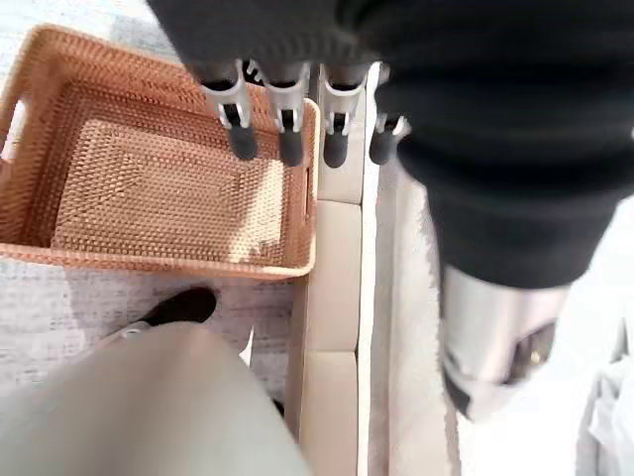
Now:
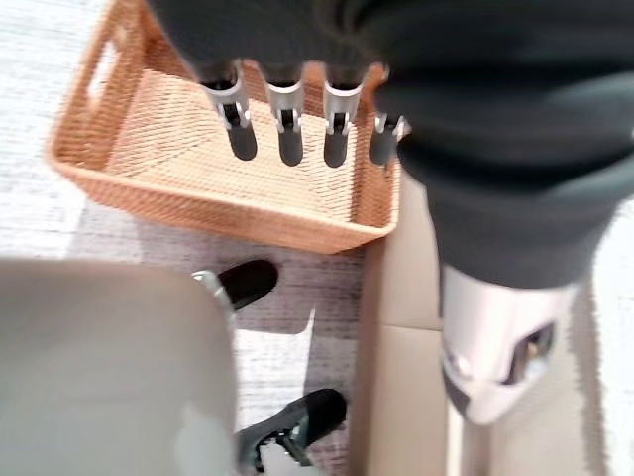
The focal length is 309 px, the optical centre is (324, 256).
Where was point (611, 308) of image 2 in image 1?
hidden
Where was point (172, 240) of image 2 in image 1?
[104, 277]
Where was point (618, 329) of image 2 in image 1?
hidden
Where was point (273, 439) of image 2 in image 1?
hidden
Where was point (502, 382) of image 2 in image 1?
on the gripper
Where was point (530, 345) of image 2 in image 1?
on the gripper
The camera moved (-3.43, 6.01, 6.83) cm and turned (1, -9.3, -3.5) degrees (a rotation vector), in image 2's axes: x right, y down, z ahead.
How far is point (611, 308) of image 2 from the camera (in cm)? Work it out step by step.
In image 1: hidden, so can't triangulate
Depth ≈ 26.8 cm
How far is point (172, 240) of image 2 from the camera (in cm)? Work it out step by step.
In image 1: (104, 277)
Lens distortion: small
Corrected for the turn = (104, 277) rotated by (-1, 9.3, 3.5) degrees = (171, 269)
Disparity in y = 269 - 240 = 29 px
Pixels from centre = 269 - 256 = 13 px
Depth = (focal length * move down - pixels from centre * move ahead) / disparity = (309 * 6.01 - 13 * 6.83) / 29 = (1857.09 - 88.79) / 29 = 1768.3 / 29 = 61.0 cm
